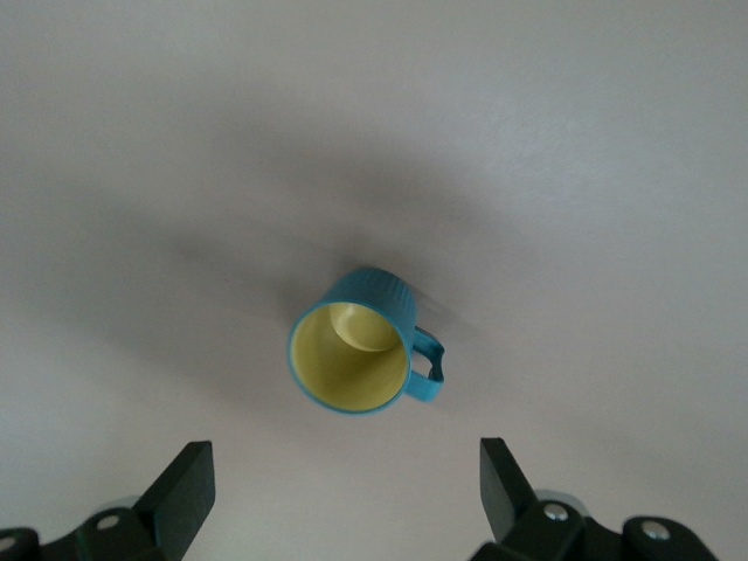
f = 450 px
Q: The cup at (x=357, y=357): how far in front of the fingers, along the direction the hand points?
A: 20.8 cm.
Q: Are you pointing at the cup at (x=357, y=357) closely enough that the miss is under 1 cm?
A: No.
